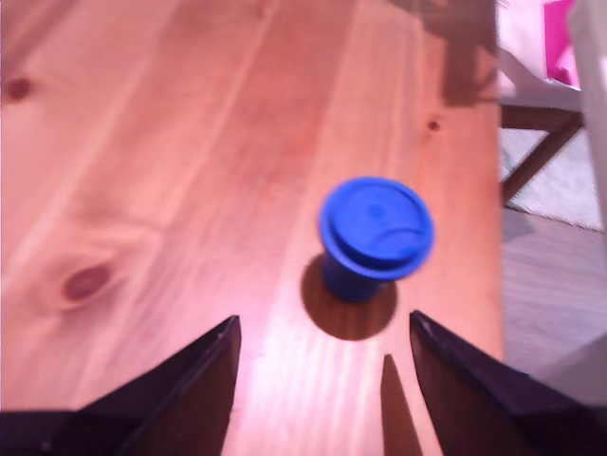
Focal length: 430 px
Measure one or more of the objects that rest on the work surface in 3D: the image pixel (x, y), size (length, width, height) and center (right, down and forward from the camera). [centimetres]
- blue cup: [375, 232], [3.4, 3.3, 4.1], [2.1, 0.8, 14.6] cm

